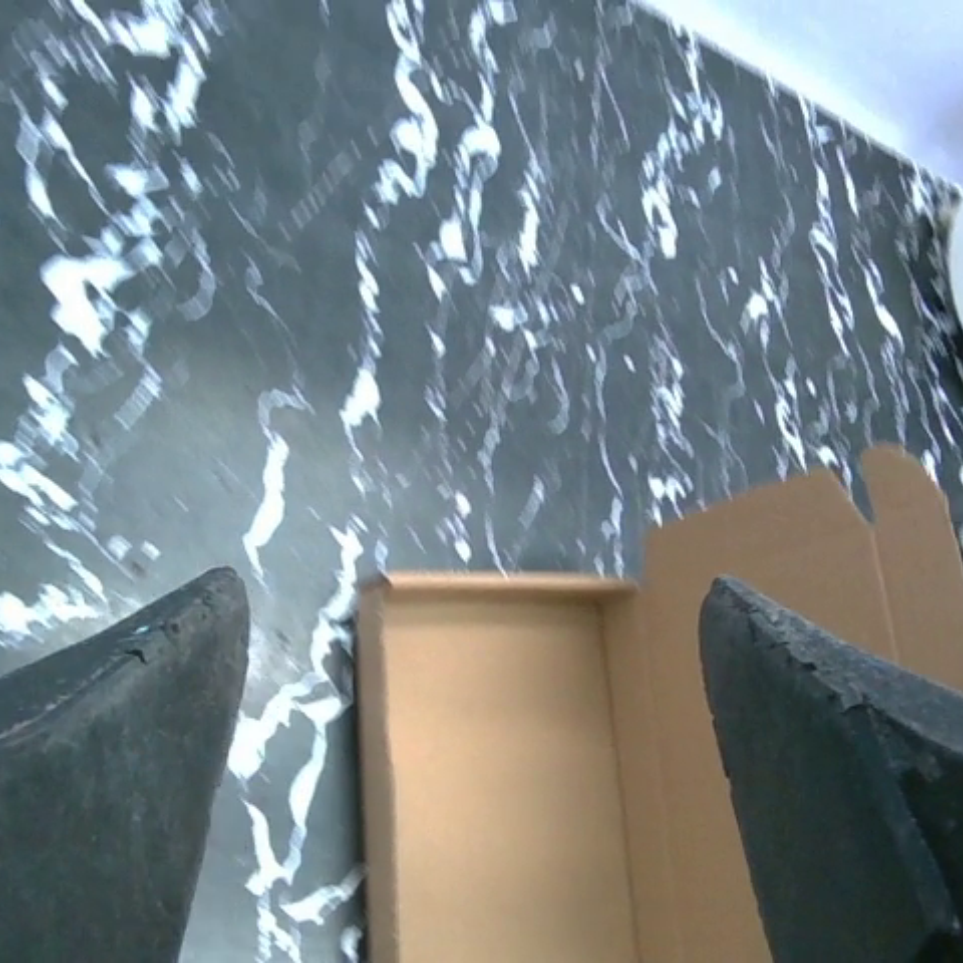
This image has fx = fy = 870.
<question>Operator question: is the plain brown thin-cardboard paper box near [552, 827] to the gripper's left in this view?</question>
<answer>no</answer>
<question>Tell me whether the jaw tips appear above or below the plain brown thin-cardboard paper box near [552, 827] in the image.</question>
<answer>above</answer>
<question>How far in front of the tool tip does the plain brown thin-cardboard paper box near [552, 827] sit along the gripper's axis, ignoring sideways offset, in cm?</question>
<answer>5.1</answer>
